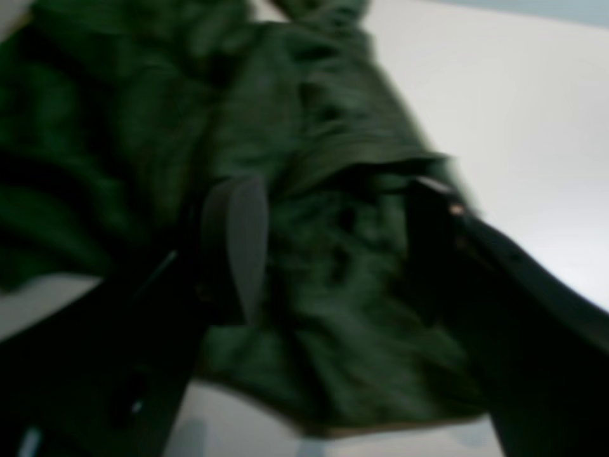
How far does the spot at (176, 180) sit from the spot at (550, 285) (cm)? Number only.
18.1
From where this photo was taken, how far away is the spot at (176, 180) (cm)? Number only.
19.6
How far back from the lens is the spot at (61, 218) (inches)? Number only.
8.0
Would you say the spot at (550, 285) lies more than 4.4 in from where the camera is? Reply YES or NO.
NO
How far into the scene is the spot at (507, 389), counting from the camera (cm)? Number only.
6.8
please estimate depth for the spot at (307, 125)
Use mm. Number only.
210
